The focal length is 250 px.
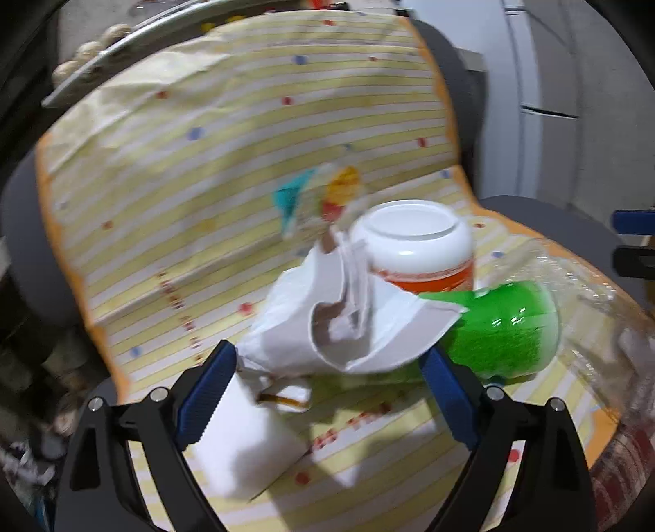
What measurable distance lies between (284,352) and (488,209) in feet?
1.249

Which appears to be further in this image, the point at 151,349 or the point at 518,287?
the point at 151,349

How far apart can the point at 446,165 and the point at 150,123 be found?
0.396m

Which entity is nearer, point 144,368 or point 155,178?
point 155,178

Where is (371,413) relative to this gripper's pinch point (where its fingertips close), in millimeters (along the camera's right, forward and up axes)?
(30, 23, -59)

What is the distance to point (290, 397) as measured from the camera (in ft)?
0.425

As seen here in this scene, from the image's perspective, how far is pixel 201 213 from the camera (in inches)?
8.83

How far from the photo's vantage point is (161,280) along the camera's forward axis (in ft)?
0.764

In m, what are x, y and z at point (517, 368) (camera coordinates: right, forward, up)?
(0.114, 0.112, -0.055)

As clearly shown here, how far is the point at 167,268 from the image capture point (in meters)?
0.232

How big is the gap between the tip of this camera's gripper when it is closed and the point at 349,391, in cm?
6.6

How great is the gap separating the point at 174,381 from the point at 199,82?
1.044 ft

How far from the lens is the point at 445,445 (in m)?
0.122

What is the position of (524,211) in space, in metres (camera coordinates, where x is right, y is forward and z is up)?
(0.312, 0.299, 0.103)

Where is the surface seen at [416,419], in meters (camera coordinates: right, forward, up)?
(0.060, 0.141, -0.095)

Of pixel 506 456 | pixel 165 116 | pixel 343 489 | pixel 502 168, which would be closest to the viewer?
pixel 506 456

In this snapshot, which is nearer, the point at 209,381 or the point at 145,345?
the point at 209,381

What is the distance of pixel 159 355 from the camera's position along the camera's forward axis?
9.56 inches

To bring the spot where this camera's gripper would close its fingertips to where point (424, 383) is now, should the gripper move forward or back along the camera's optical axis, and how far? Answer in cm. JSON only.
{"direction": "forward", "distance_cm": 2.9}

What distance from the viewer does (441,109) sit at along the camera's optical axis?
0.286 meters

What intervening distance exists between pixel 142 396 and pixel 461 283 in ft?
1.139

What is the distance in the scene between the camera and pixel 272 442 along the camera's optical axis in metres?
0.127

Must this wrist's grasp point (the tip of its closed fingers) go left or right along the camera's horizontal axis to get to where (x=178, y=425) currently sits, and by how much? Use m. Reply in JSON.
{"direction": "left", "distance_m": 0.047}

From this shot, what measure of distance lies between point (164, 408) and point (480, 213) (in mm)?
422

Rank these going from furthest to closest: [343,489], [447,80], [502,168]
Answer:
[502,168] > [447,80] > [343,489]

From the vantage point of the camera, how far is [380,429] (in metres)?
0.143

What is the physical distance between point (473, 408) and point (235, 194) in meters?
0.248
